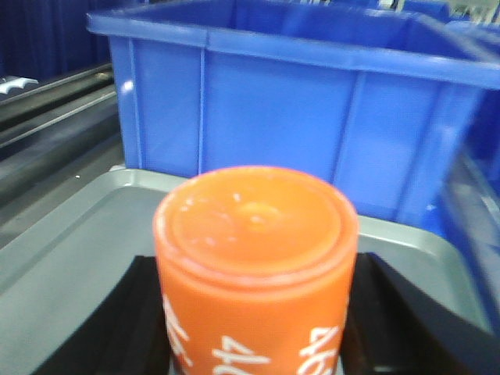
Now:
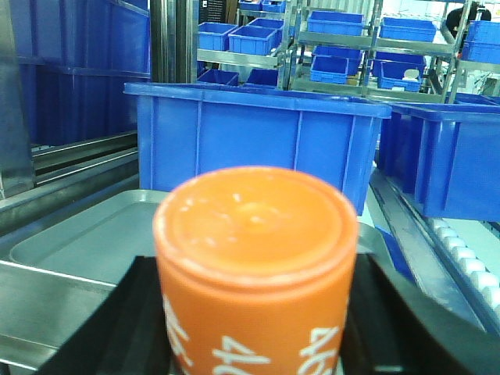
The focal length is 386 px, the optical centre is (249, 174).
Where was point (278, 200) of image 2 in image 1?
moved
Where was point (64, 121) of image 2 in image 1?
[35, 48]
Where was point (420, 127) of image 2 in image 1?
out of view
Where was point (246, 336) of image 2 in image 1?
moved
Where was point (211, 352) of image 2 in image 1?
moved
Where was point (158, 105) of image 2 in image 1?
[142, 50]
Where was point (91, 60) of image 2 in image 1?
out of view
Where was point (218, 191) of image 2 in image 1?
moved
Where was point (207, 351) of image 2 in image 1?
moved
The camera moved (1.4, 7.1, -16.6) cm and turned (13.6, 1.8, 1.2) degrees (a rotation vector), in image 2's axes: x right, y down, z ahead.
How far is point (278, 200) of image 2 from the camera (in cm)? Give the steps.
In image 1: it moved, so can't triangulate
Depth by eye ≈ 9.0 cm
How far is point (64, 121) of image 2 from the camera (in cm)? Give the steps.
In image 1: (35, 48)
Lens distortion: small
Without the rotation = (35, 48) rotated by (-13.6, -1.8, -1.2) degrees = (28, 147)
Shift in x = 28 - 64 = -36 px
Pixels from centre = 28 - 249 = -221 px
Depth = (focal length · move right - pixels from centre · move ahead) / shift = (386 · 1.4 - (-221) · (-16.6)) / (-36) = (540.4 - 3668.6) / (-36) = -3128.2 / (-36) = 86.9 cm
